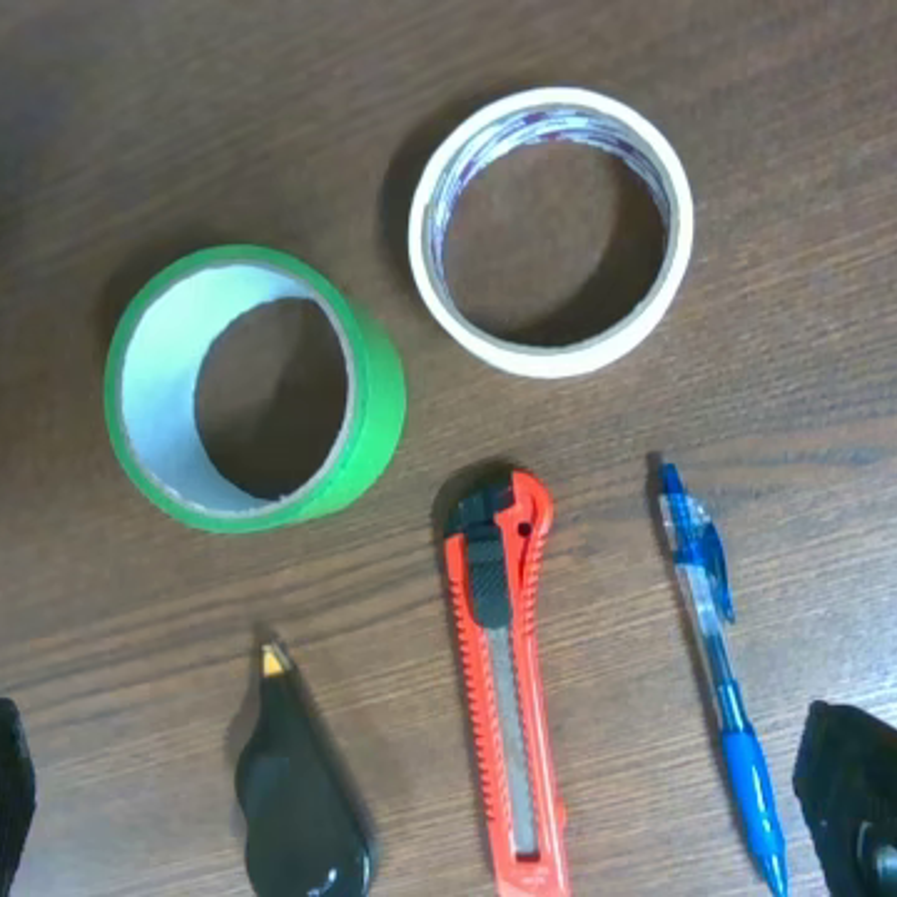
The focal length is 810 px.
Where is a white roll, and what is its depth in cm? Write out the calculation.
Pixel: (554, 113)
Edges: (450, 333), (654, 128)
Span in the image = sqrt((654 - 450)^2 + (333 - 128)^2) = 289 px
True span: about 9.0 cm
Depth = focal length * true span / span in the image = 810 * 9.0 / 289 = 25.2 cm
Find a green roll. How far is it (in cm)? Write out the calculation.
Pixel: (220, 282)
Edges: (153, 502), (339, 294)
Span in the image = sqrt((339 - 153)^2 + (502 - 294)^2) = 279 px
True span: about 8.8 cm
Depth = focal length * true span / span in the image = 810 * 8.8 / 279 = 25.5 cm
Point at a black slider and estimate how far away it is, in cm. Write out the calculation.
Pixel: (310, 845)
Edges: (238, 779), (339, 766)
Span in the image = sqrt((339 - 238)^2 + (779 - 766)^2) = 102 px
True span: about 3.7 cm
Depth = focal length * true span / span in the image = 810 * 3.7 / 102 = 29.4 cm
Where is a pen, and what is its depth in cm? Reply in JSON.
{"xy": [691, 531], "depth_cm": 26.5}
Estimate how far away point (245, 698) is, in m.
0.30
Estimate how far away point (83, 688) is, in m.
0.32
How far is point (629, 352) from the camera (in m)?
0.28
